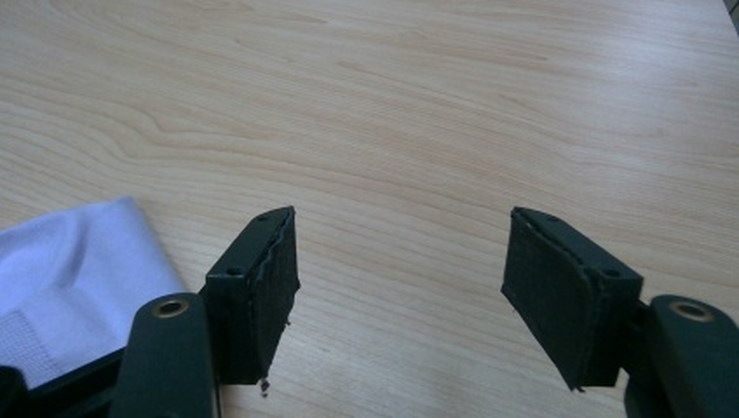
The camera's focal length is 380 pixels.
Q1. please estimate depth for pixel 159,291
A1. Its depth is about 16.0 cm.

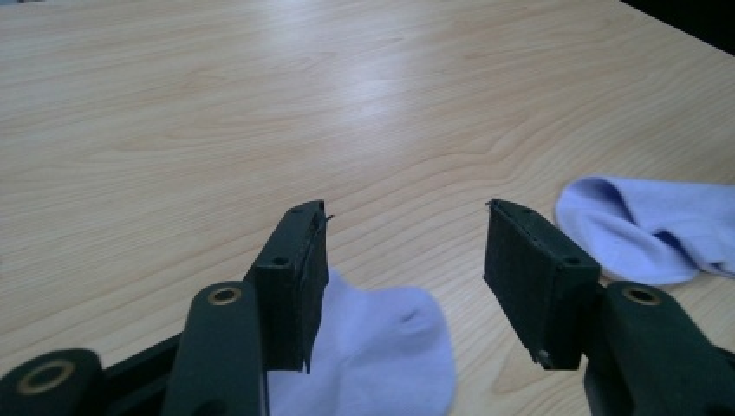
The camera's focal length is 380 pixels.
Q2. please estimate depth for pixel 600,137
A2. Its depth is about 28.7 cm.

